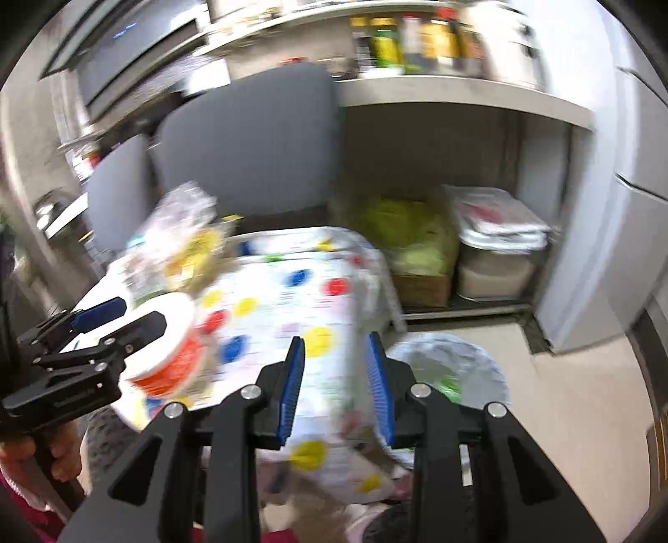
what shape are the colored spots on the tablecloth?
Round dots
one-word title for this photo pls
Kitchen
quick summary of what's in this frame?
A wide-angle view of a kitchen with black gripper jaws with blue tips in front of a table covered in a polka-dot cloth, with gray chairs, shelving and a lined trash bin behind.
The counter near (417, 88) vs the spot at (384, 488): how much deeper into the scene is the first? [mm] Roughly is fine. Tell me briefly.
The counter near (417, 88) is farther from the camera than the spot at (384, 488) by 59 mm.
